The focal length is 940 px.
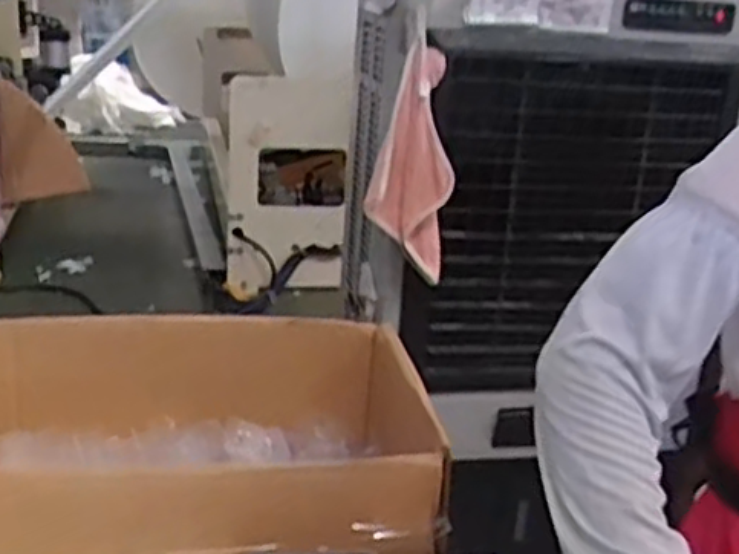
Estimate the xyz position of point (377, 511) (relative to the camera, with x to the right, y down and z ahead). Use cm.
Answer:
(0.8, 25.4, 101.1)

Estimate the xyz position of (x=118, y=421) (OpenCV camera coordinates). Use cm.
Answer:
(-36.0, 20.7, 134.2)

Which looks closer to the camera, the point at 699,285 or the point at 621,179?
the point at 699,285

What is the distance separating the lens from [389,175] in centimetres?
165.8

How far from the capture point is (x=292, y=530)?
3.280ft

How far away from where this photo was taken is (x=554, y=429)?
2.342ft

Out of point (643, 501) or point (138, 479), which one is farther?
point (138, 479)

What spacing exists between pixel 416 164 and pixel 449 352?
16.73 inches

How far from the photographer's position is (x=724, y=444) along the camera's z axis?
35.38 inches

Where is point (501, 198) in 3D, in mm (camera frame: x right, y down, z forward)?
(248, -148, 1764)

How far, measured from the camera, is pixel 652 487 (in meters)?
0.694

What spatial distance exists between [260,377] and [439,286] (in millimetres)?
513

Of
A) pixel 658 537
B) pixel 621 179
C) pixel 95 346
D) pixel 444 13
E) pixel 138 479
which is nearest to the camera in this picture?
pixel 658 537

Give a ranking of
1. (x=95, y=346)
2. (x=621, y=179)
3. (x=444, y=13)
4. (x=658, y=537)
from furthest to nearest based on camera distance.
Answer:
(x=621, y=179) > (x=444, y=13) > (x=95, y=346) > (x=658, y=537)

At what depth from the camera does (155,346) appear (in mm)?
1335

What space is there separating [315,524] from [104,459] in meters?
0.400

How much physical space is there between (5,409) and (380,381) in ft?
1.717

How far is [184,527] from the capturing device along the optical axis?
96.7 cm

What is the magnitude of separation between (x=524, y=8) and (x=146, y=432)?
95.6 cm

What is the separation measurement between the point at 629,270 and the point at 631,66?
1117mm

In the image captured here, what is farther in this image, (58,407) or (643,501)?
(58,407)

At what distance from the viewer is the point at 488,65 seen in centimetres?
166.4

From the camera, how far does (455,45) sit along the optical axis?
64.04 inches
